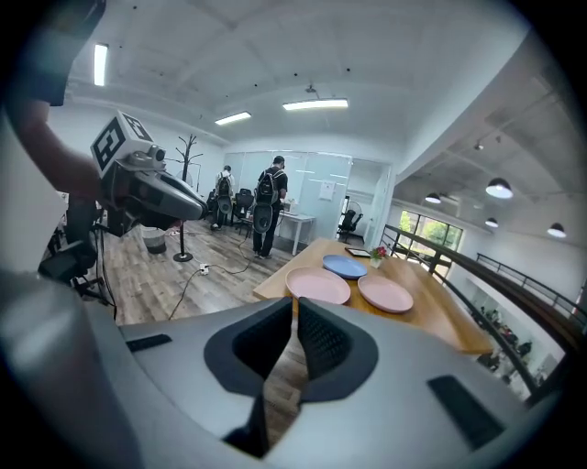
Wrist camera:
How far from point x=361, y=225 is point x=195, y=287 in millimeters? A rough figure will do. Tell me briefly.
Roughly 5439 millimetres in a straight line.
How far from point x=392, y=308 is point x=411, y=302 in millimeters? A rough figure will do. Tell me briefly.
Roughly 96 millimetres in a straight line.
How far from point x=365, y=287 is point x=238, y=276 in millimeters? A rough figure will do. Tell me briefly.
Roughly 1574 millimetres in a straight line.
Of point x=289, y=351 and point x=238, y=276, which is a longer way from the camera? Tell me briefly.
Point x=238, y=276 is the more distant one.
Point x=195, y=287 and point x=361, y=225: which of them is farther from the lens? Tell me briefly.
Point x=361, y=225, I'd say.
